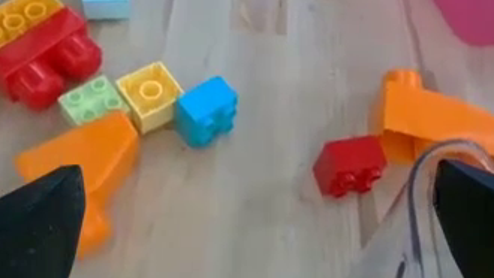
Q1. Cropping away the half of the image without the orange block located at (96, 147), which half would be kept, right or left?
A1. left

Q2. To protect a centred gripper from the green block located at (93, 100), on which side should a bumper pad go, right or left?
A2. left

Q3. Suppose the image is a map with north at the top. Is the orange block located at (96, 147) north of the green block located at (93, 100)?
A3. no

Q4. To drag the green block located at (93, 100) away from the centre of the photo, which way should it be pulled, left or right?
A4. left

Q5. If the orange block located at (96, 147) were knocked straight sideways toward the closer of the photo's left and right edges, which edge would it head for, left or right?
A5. left

